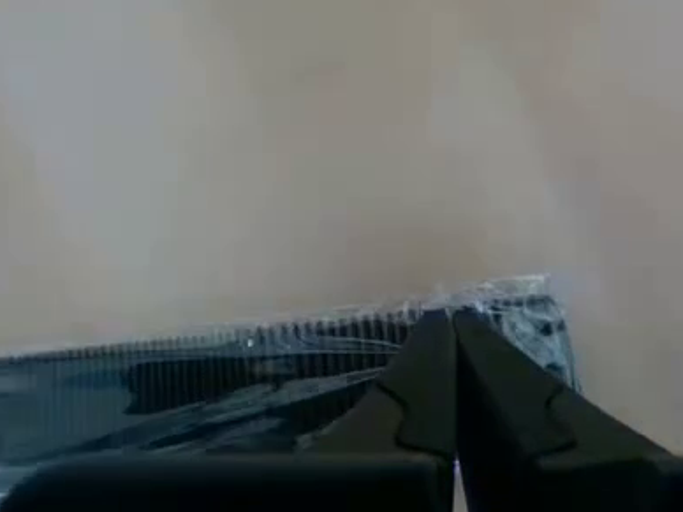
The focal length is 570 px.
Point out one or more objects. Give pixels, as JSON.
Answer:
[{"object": "clear wrapper", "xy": [220, 387]}]

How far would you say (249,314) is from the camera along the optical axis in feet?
0.32

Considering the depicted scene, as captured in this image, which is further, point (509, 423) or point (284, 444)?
point (284, 444)

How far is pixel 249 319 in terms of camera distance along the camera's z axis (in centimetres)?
9.9

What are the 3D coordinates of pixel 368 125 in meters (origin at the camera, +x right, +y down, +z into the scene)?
(0.005, -0.023, 0.099)

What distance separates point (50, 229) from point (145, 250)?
17 mm

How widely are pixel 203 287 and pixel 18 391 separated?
4.0 cm

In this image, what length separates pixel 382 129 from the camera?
9.9 centimetres

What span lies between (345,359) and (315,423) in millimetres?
12

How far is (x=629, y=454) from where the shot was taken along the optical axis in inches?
2.21

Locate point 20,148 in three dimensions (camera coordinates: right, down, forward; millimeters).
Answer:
(-54, -18, 103)

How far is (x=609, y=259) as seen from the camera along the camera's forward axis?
3.77 inches

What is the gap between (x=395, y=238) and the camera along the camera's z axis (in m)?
0.10

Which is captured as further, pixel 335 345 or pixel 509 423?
pixel 335 345

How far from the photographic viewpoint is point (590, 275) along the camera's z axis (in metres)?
0.10

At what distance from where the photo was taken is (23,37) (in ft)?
0.34
